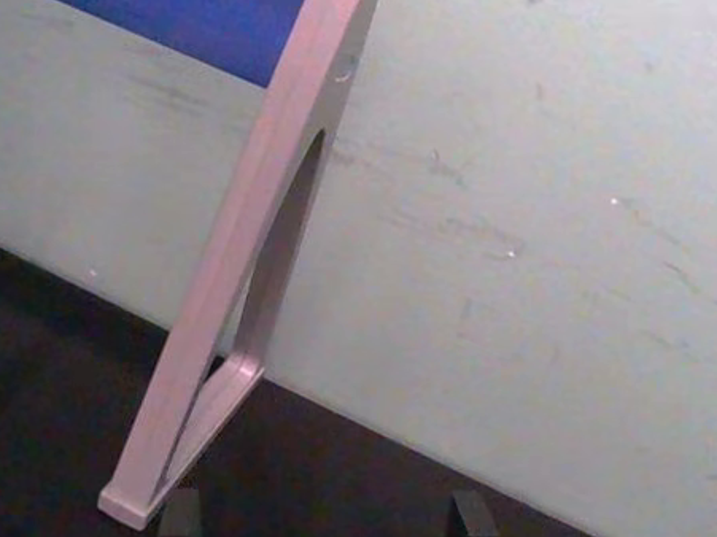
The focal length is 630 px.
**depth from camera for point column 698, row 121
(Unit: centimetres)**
36cm

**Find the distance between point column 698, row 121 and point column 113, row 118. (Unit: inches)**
14in

